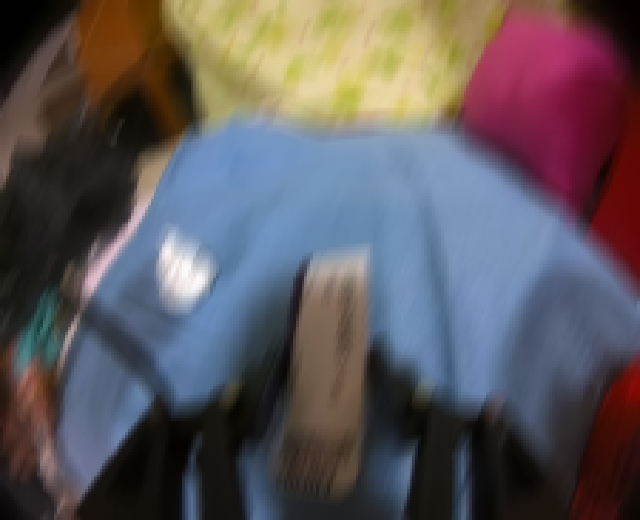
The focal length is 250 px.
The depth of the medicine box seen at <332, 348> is 10.7 cm.
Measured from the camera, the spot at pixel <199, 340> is 19.3 cm away.
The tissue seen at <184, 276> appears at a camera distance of 21.3 cm.
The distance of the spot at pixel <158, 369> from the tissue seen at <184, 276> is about 9.5 cm.
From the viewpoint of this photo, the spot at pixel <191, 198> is 39.3 cm away.
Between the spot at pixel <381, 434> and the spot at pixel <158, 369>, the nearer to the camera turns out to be the spot at pixel <381, 434>.
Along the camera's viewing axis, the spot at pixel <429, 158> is 30.3 cm out.
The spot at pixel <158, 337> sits 20.7 cm from the camera.
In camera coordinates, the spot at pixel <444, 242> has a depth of 19.3 cm.
